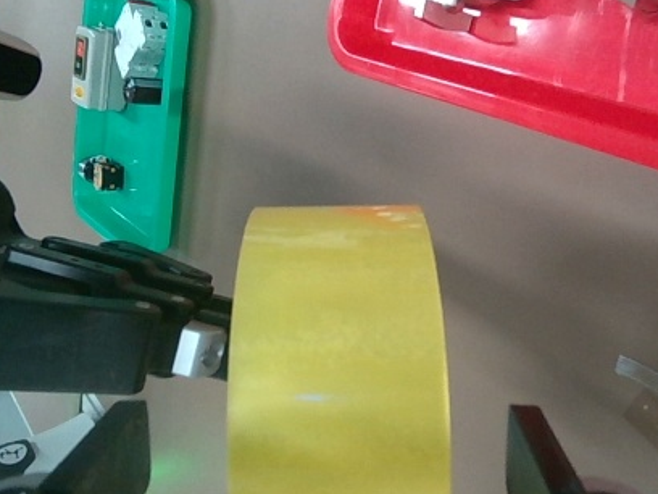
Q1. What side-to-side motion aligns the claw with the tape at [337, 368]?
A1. 0.1 centimeters right

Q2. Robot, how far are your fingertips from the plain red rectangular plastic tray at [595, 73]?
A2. About 25.9 centimeters

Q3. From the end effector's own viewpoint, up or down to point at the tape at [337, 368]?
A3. Up

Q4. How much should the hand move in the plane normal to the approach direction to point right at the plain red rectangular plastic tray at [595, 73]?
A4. 13.5 centimeters right, 10.4 centimeters up

